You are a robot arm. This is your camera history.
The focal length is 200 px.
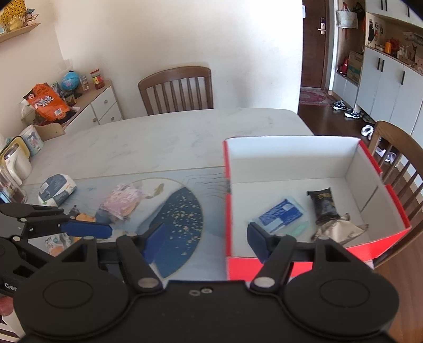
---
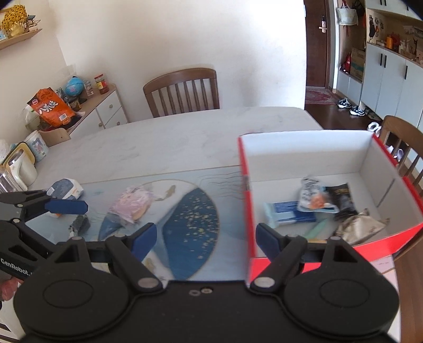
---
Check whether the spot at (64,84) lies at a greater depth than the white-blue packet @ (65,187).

Yes.

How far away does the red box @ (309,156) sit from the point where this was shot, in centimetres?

33.3 centimeters from the camera.

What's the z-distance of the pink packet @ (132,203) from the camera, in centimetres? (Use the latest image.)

It's about 34.5 centimeters away.

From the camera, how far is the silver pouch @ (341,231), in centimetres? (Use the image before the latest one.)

Its depth is about 24.5 centimeters.

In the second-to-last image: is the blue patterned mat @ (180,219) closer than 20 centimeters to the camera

No.

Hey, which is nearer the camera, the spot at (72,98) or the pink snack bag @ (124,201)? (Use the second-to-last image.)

The pink snack bag @ (124,201) sits closer.

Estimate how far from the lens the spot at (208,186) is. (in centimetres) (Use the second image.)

Depth: 39.9 centimeters.

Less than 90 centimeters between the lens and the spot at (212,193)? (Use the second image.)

Yes.

